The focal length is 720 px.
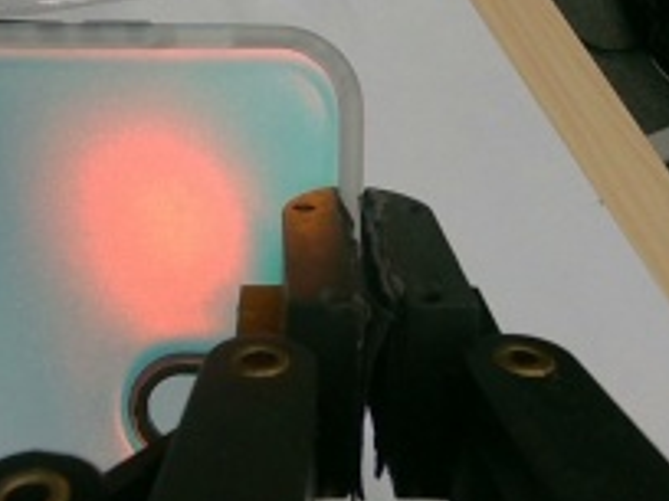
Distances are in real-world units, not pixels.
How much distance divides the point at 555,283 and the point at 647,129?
4.368ft

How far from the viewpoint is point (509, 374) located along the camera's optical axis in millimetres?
69

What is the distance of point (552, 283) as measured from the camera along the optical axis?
329 millimetres

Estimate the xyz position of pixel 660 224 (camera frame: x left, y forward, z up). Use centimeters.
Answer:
(-18.3, 41.2, 1.5)

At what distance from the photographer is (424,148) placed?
326mm

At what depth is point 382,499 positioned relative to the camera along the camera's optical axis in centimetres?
25.2

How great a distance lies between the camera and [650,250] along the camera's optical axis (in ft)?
1.31

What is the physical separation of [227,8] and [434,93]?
10.6cm

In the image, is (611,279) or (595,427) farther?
(611,279)

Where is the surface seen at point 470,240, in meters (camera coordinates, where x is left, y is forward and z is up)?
(-0.059, 0.317, 0.005)

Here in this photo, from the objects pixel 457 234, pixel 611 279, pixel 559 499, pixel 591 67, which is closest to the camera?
pixel 559 499

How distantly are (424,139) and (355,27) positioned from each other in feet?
0.21

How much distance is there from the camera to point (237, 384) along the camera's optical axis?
66 millimetres

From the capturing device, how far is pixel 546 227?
1.117ft

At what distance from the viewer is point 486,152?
1.127 feet

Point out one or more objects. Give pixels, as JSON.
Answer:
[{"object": "clear case", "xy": [342, 122]}]

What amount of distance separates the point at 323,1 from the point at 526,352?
0.29 metres

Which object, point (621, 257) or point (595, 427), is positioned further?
point (621, 257)
